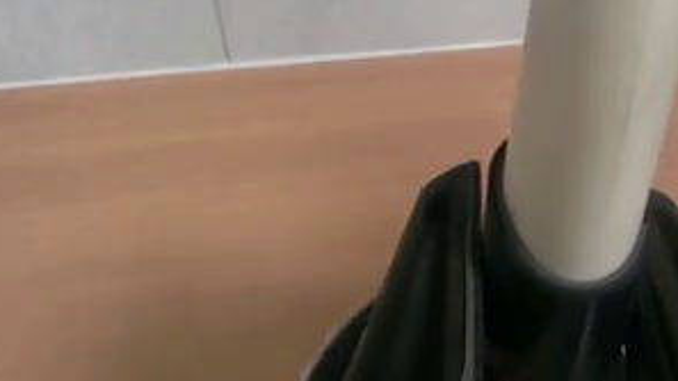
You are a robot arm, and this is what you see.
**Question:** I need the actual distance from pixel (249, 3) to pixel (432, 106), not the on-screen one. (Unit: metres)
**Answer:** Roughly 0.174 m.

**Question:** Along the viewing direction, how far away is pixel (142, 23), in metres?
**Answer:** I'd say 0.662 m.

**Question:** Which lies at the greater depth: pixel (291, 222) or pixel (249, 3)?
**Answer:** Probably pixel (249, 3).

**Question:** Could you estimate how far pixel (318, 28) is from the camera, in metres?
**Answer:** Around 0.667 m.

